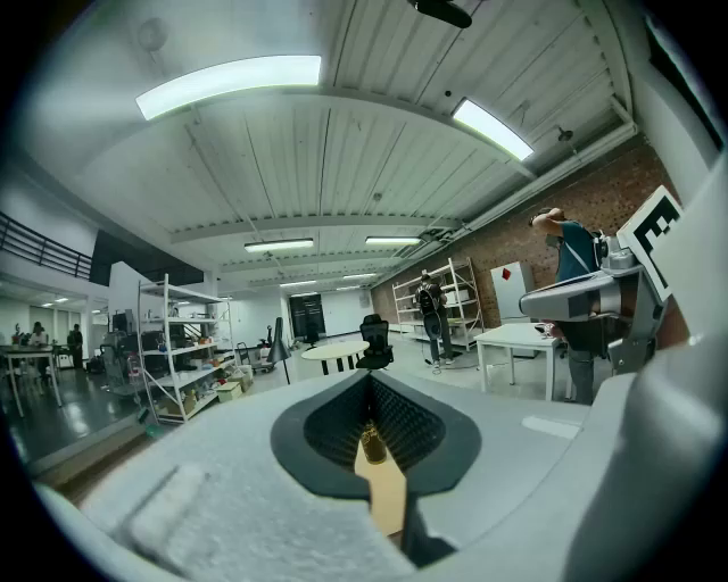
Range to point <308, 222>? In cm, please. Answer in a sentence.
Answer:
The depth is 247 cm.
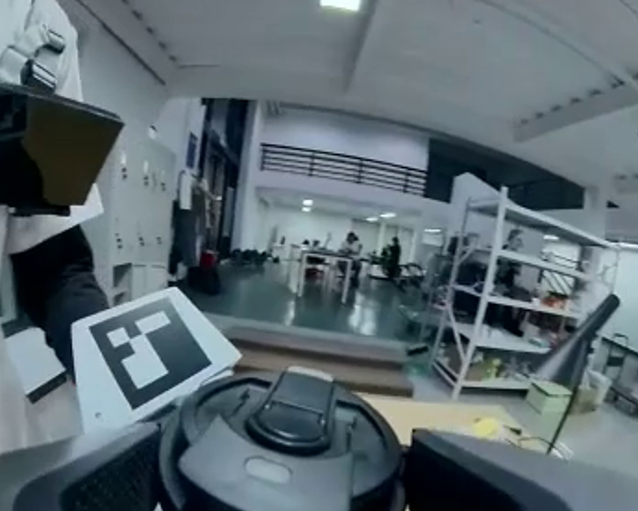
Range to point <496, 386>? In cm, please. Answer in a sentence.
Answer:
The depth is 228 cm.
